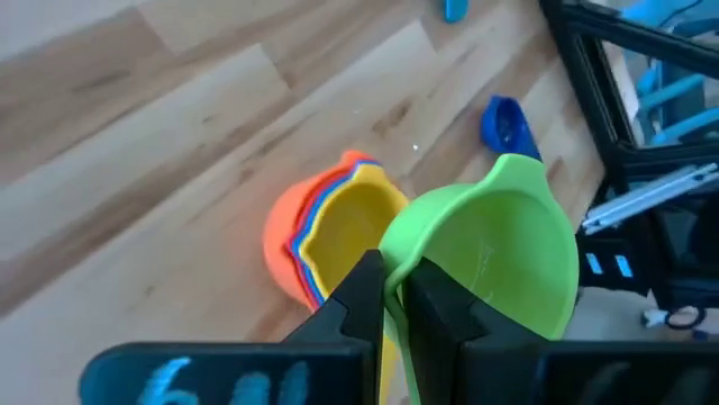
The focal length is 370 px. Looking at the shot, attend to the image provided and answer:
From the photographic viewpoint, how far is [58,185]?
0.554 feet

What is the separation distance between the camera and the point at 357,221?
211 mm

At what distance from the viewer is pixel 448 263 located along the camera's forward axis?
5.41 inches

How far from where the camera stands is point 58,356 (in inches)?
6.54

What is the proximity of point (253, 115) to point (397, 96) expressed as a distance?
0.396 ft

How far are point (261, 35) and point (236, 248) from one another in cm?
13.3

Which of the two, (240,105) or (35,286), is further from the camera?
(240,105)

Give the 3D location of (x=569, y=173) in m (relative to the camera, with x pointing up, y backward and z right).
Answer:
(0.040, -0.447, 0.256)

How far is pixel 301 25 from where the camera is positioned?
0.245 meters

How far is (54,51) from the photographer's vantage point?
170mm

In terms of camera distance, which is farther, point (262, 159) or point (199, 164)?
point (262, 159)

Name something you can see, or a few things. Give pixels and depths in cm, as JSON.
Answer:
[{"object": "green cup", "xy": [493, 259], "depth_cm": 13.6}]

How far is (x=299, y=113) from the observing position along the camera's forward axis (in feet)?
0.793

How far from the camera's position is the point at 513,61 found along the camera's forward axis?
38.9 cm

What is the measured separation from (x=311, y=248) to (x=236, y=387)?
13.9cm

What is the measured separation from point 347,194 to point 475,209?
0.247 feet

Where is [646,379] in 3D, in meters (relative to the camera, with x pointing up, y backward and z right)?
(-0.018, -0.037, 0.029)

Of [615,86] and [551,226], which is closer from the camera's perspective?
[551,226]
